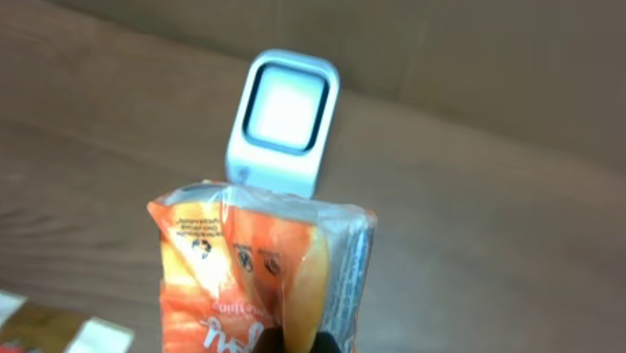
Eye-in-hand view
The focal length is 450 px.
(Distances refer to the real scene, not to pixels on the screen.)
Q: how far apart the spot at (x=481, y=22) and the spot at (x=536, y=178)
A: about 7.7 inches
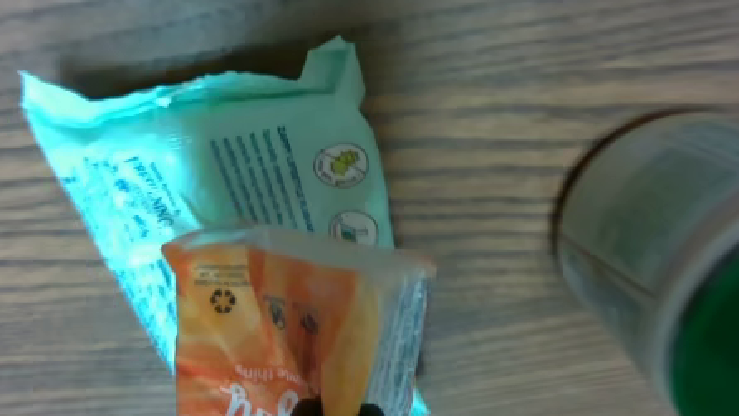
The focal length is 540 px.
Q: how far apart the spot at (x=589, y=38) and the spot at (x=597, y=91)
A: about 0.6 inches
